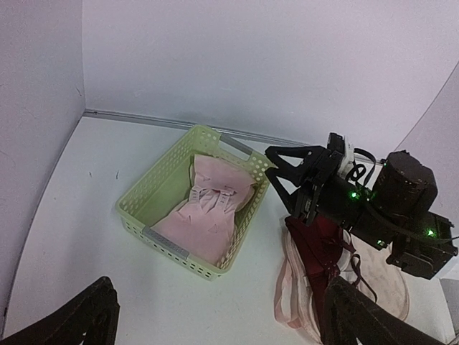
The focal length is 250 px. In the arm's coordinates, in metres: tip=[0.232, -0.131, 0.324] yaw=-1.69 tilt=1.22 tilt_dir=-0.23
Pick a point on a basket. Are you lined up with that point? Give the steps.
Basket: pixel (165, 244)
Where the gripper would land if it went straight down: (163, 337)
Error right in the picture ≈ -0.018 m
Error up in the picture ≈ 0.132 m
Picture right, in the arm's axes = (cos(yaw), sin(yaw)) = (cos(-1.69), sin(-1.69)) = (-0.119, -0.993)
Picture up, in the arm's axes = (-sin(yaw), cos(yaw)) = (0.993, -0.119)
Move = error right × picture right + error up × picture up = -0.018 × (-0.119, -0.993) + 0.132 × (0.993, -0.119) = (0.133, 0.002) m
Goal = tip + move = (0.232, -0.131) + (0.133, 0.002) = (0.365, -0.129) m
Length of the move = √(0.133² + 0.002²) = 0.133 m
Lined up (within 0.02 m)? 0.133 ≥ 0.02, so no
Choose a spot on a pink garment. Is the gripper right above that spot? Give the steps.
Pink garment: pixel (211, 208)
Where the gripper would land if it went straight down: (163, 337)
Error right in the picture ≈ 0.060 m
Error up in the picture ≈ 0.236 m
Picture right, in the arm's axes = (cos(yaw), sin(yaw)) = (cos(-1.69), sin(-1.69)) = (-0.119, -0.993)
Picture up, in the arm's axes = (-sin(yaw), cos(yaw)) = (0.993, -0.119)
Move = error right × picture right + error up × picture up = 0.060 × (-0.119, -0.993) + 0.236 × (0.993, -0.119) = (0.227, -0.088) m
Goal = tip + move = (0.232, -0.131) + (0.227, -0.088) = (0.459, -0.219) m
Length of the move = √(0.227² + (-0.088)²) = 0.243 m
Lined up (within 0.02 m)? 0.243 ≥ 0.02, so no
